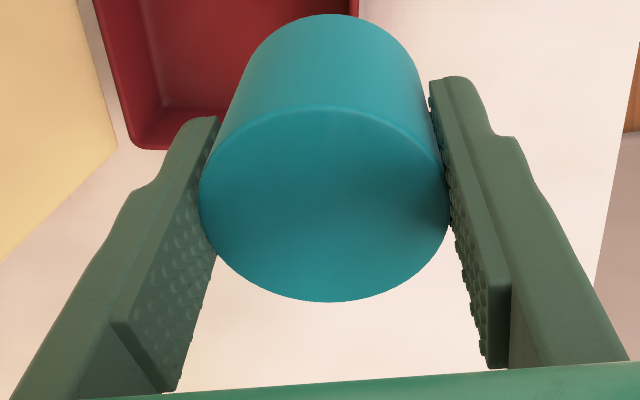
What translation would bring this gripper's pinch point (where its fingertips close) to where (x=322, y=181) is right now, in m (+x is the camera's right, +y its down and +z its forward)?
(-0.002, 0.020, -0.041)

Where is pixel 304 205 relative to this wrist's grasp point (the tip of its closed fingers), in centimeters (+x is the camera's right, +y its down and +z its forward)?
(-0.6, 2.5, -3.6)

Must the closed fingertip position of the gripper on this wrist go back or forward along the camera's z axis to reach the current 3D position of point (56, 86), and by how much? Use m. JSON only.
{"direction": "forward", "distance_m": 0.072}

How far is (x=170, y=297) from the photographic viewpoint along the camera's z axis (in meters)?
0.096

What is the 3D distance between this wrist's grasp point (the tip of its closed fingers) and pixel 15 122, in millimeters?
134

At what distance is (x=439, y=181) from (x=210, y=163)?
0.155 ft

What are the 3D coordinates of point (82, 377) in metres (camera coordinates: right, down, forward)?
(-0.035, 0.026, 0.073)

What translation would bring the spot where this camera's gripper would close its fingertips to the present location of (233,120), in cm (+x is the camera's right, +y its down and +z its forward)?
(-2.1, 0.7, -4.0)

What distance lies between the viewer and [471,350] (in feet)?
1.460

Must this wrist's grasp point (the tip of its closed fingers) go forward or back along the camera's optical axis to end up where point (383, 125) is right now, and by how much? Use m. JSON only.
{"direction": "back", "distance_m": 0.049}

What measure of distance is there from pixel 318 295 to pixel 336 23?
71mm

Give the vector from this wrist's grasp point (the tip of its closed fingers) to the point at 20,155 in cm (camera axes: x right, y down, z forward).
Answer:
(-12.4, 0.6, 5.8)

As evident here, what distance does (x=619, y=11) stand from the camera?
261 millimetres

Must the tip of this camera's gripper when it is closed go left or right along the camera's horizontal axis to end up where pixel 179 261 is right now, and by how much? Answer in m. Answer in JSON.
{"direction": "left", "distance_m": 0.031}

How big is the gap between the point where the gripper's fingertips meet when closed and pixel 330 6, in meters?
0.142

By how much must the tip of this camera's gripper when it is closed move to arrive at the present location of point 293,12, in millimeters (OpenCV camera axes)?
(-17, -76, 121)

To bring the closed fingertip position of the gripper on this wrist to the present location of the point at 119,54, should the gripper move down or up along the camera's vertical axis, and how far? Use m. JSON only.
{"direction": "up", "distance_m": 0.048}

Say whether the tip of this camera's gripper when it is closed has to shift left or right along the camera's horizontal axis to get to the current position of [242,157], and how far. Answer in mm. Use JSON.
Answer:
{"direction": "left", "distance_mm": 18}

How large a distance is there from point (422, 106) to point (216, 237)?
57 mm

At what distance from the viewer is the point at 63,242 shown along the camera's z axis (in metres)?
0.388
